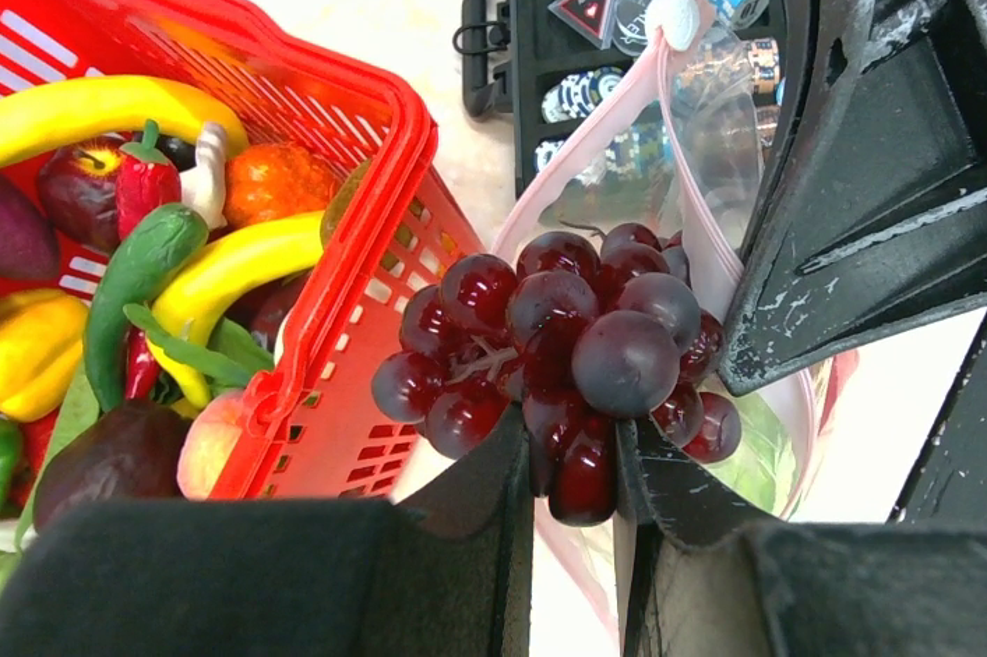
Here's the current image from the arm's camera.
On which side of the gripper's jaws does the green cucumber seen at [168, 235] appear in the photo, left or right? Return JSON.
=> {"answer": "left"}
Looking at the image, is the red lattice plastic basket seen at [320, 448] to the left or to the right of the gripper's fingertips? Return JSON.
=> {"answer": "left"}
If the robot picked up the red chili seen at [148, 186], which way would it have to carry it in the image to reach the red lattice plastic basket seen at [320, 448], down or up? Return JSON.
=> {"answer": "down"}
To reach the red lattice plastic basket seen at [320, 448], which vertical direction in the picture must the green cucumber travel? Return JSON.
=> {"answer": "down"}
